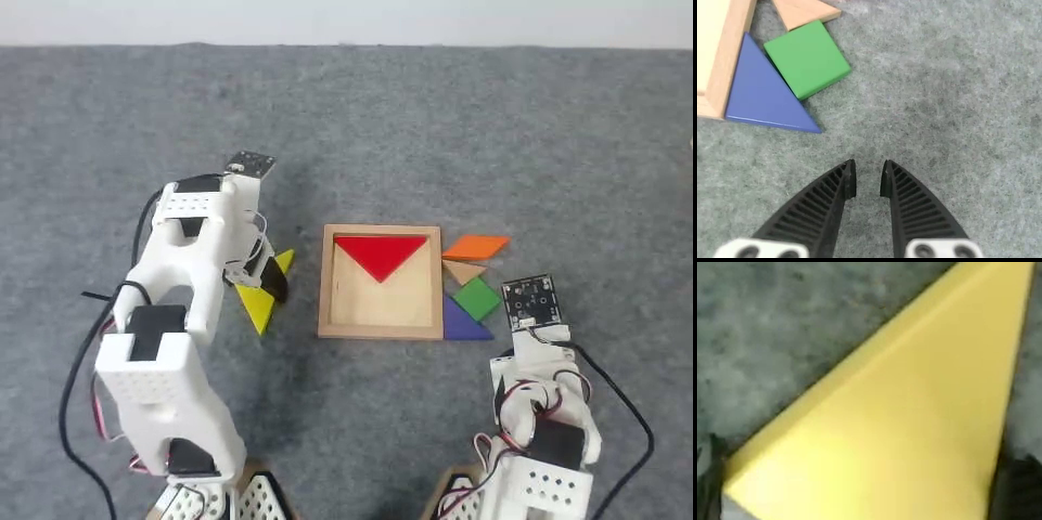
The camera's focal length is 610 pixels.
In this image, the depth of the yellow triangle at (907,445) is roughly twelve centimetres.
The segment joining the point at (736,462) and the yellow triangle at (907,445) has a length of three centimetres.
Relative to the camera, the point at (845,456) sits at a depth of eleven centimetres.
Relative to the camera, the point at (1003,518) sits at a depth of ten centimetres.
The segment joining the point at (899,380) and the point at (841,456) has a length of two centimetres.
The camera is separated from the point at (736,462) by twelve centimetres.
